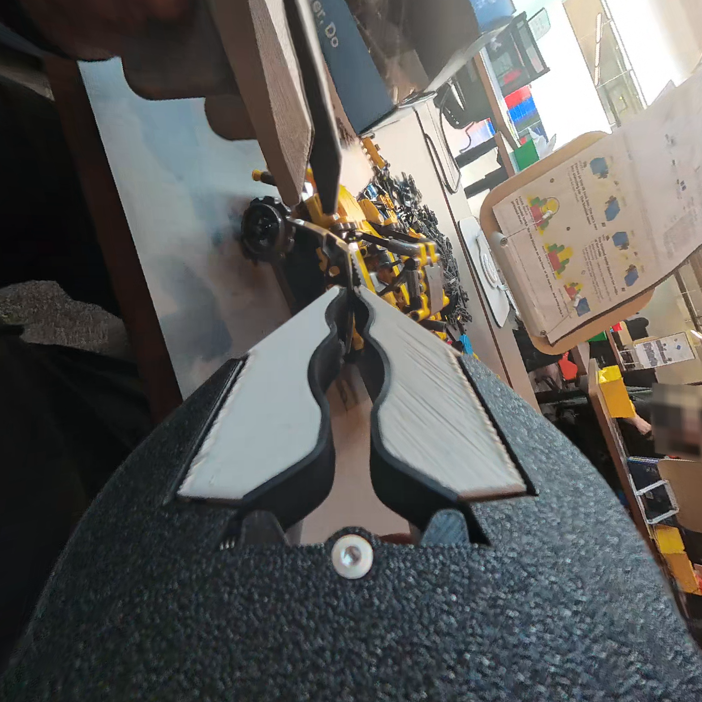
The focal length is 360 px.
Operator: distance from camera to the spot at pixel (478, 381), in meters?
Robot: 0.09 meters
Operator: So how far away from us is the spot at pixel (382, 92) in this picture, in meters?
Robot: 0.37 meters
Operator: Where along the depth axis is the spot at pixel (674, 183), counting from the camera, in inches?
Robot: 23 inches
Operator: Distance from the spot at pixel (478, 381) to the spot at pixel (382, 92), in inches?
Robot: 16 inches
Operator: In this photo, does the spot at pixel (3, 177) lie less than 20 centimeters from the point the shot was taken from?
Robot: no
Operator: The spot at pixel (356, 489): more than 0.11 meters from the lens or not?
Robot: yes
